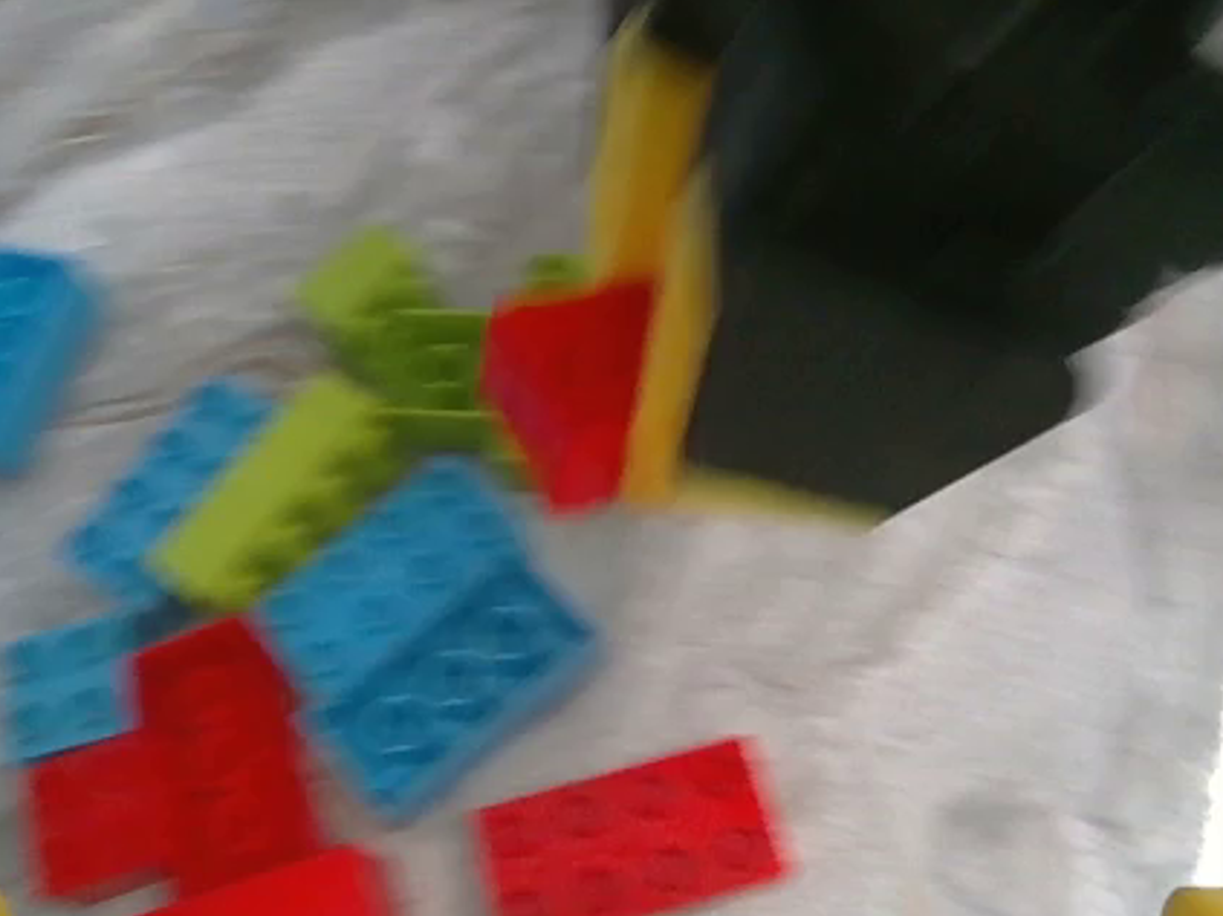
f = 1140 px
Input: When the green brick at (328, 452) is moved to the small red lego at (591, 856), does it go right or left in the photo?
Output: Right.
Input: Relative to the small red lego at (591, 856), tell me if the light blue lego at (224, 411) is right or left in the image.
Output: Left.
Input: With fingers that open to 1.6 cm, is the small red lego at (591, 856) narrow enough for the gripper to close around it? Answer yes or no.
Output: No.
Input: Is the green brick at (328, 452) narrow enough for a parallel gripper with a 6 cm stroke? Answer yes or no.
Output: Yes.
